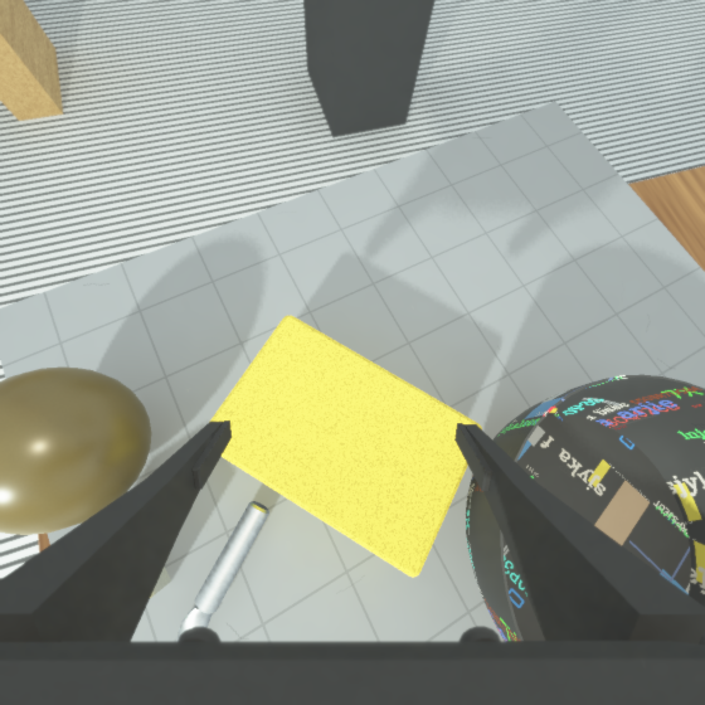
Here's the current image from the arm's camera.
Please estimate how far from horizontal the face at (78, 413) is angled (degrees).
48 degrees
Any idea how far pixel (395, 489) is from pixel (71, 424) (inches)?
5.0 inches
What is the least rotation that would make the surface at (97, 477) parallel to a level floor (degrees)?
63 degrees
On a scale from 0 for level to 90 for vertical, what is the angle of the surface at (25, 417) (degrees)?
23 degrees
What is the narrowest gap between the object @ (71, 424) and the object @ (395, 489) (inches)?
0.9 inches
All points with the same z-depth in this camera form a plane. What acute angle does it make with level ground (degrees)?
17 degrees
